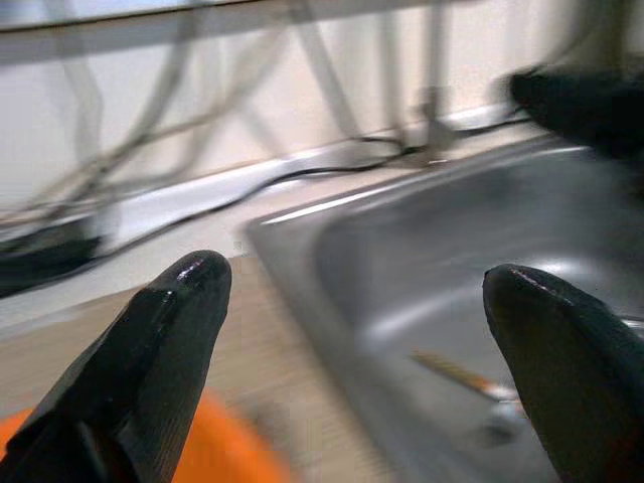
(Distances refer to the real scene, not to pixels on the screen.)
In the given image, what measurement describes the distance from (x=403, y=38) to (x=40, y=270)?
46.9 cm

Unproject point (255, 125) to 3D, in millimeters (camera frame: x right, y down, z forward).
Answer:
(-82, -138, 466)

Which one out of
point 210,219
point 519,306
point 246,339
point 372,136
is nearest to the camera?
point 519,306

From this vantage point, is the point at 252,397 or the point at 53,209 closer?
the point at 252,397

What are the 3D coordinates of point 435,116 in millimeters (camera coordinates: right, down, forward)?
(131, -154, 483)

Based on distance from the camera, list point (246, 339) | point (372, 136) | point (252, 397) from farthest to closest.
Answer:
point (372, 136) > point (246, 339) > point (252, 397)

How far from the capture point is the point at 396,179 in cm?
48.0

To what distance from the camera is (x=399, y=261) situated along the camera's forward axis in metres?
0.496

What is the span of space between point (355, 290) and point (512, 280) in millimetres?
376

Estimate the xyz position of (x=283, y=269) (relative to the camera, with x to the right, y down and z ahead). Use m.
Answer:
(-0.037, 0.022, 0.348)

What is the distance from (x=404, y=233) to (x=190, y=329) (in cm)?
42.4

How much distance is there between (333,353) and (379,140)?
1.107ft

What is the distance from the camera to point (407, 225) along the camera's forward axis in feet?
1.577

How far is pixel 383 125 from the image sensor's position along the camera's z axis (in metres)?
0.540

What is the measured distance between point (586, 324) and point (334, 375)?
0.182 metres

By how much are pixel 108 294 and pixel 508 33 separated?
594 millimetres

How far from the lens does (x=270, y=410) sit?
0.220 meters

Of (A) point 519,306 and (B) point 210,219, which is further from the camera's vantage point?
(B) point 210,219

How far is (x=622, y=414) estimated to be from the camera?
0.061 metres

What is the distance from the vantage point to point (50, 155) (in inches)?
15.06

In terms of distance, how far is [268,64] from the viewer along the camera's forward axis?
1.448ft

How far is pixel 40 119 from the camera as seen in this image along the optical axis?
36.7 centimetres

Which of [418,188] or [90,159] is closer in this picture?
[90,159]
